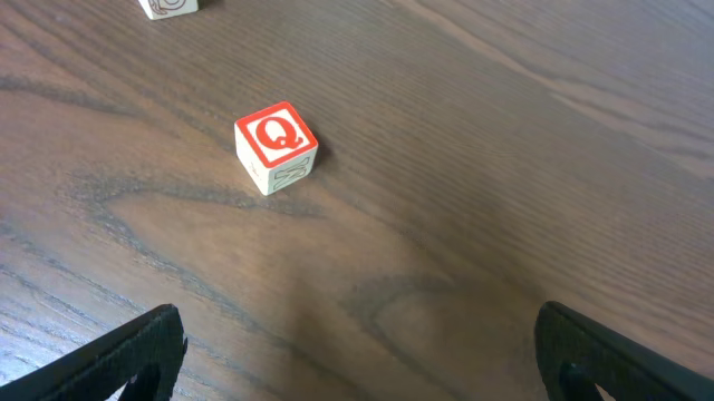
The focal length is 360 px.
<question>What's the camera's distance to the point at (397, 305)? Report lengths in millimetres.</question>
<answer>184 mm.</answer>
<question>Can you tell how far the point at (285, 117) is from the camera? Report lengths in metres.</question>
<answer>0.177 m from the camera.</answer>
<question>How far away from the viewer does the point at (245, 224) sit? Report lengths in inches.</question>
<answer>Maybe 7.2 in.</answer>
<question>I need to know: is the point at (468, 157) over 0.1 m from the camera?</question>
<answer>Yes.</answer>
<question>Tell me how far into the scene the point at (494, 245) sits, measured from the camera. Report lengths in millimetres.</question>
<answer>It's roughly 211 mm from the lens.</answer>
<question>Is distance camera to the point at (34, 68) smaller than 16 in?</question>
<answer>Yes.</answer>
